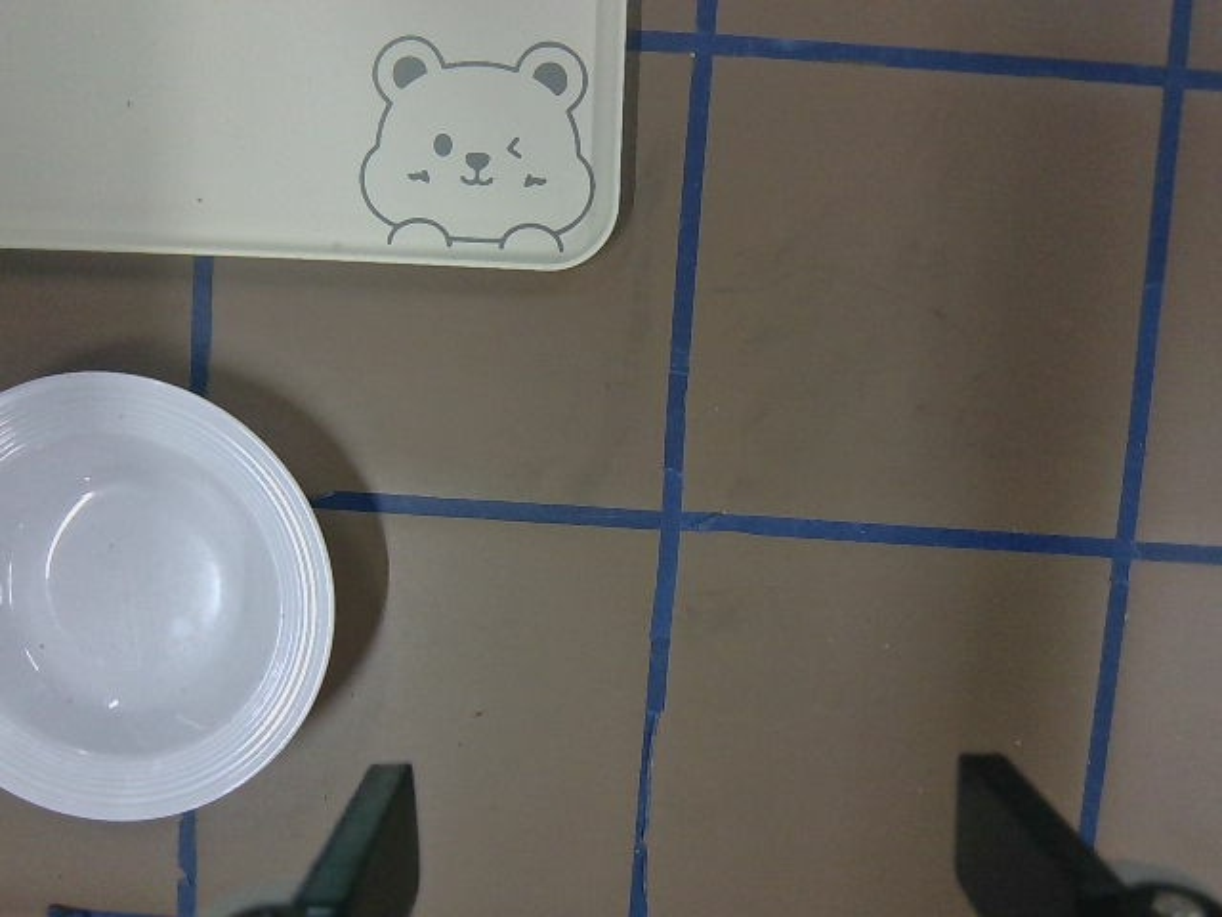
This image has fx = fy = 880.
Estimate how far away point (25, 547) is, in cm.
44.8
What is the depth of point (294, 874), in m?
0.474
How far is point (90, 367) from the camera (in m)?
0.448
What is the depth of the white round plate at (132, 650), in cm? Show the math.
Physical size ≈ 21.8 cm
Edges: (167, 384), (167, 816)
Apparent size = 816 − 384 = 432 px
Distance from the camera = focal length × physical size / apparent size = 880 × 21.8 / 432 = 44.4 cm
